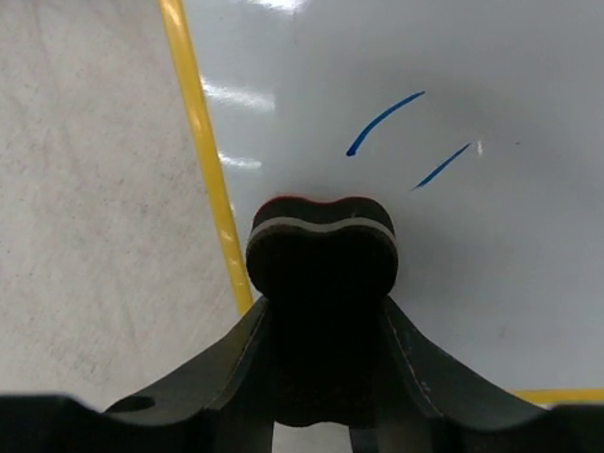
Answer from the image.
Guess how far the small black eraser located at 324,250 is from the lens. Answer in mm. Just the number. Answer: 129
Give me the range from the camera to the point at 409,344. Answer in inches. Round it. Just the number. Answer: 4
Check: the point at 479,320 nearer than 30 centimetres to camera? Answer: Yes.
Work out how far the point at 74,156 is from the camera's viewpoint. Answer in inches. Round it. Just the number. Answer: 10
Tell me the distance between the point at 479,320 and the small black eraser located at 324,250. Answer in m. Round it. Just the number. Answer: 0.05
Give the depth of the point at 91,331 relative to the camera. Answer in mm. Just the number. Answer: 223
